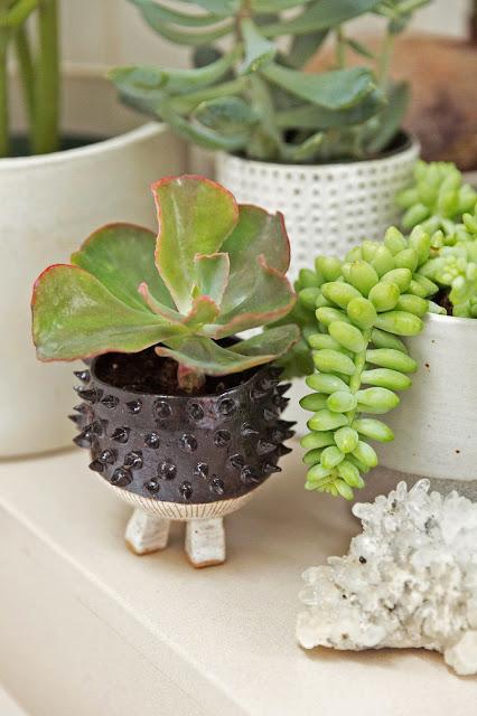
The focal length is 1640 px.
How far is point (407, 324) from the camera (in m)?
0.69
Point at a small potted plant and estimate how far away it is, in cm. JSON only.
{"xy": [177, 357], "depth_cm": 68.2}
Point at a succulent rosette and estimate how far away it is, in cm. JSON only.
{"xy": [174, 285], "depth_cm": 70.9}
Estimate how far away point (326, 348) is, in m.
0.70
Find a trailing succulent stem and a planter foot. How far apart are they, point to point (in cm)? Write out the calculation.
Trailing succulent stem: at (359, 352), depth ≈ 69.7 cm
Planter foot: at (205, 542), depth ≈ 74.9 cm
Gap in the image plane ≈ 10.9 cm
Depth gap = 74.9 - 69.7 = 5.2 cm
Total distance = √(gap in the image plane² + depth gap²) = √(10.9² + 5.2²) = 12.1 cm
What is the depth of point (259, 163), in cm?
83.0
